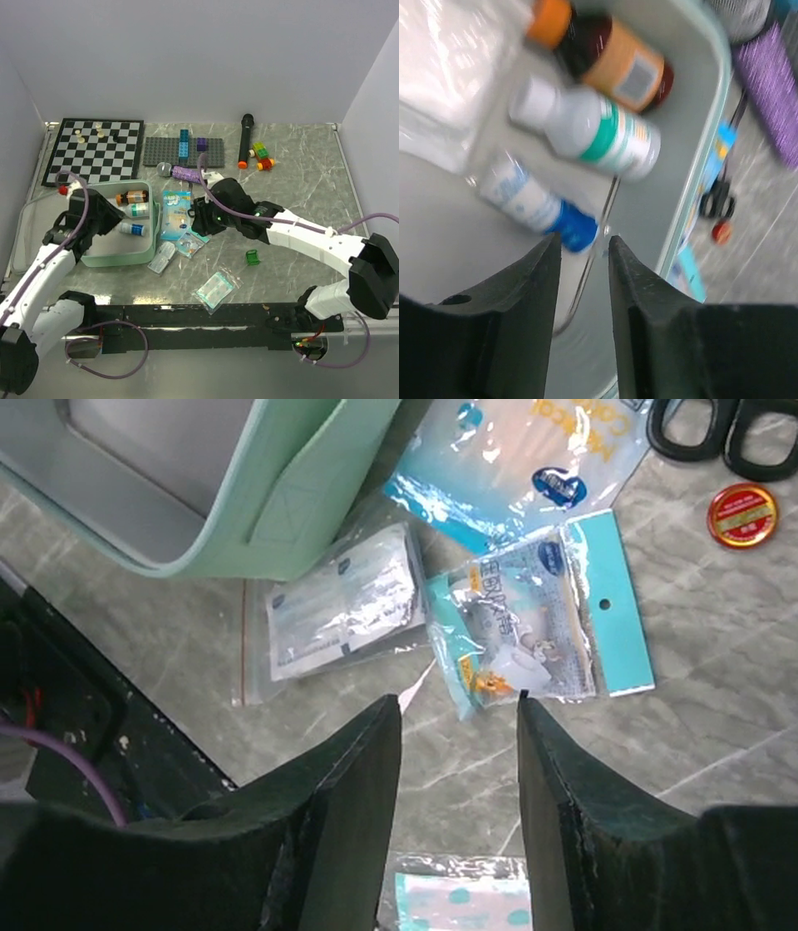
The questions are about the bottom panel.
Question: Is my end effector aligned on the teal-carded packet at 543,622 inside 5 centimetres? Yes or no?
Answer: No.

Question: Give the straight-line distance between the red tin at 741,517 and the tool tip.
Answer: Approximately 14.8 centimetres.

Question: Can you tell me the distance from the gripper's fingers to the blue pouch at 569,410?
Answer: Approximately 15.2 centimetres.

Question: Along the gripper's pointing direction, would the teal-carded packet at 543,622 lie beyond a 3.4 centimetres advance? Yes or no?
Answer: Yes.

